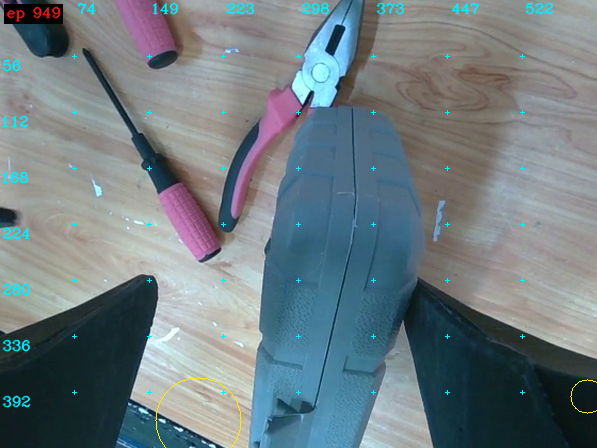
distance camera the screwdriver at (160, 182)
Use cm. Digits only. 27.9
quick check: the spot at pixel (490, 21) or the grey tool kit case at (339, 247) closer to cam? grey tool kit case at (339, 247)
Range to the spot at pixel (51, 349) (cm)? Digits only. 8.5
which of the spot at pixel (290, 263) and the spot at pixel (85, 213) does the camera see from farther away spot at pixel (85, 213)
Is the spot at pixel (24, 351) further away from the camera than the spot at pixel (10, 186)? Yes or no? No.
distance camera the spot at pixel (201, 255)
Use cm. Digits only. 28.4
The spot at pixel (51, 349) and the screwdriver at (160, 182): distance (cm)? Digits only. 20.6
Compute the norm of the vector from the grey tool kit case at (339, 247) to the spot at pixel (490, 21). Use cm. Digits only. 15.2
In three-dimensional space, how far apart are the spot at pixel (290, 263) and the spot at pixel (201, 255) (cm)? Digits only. 17.9
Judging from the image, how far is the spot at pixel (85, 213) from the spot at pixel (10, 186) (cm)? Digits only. 8.2
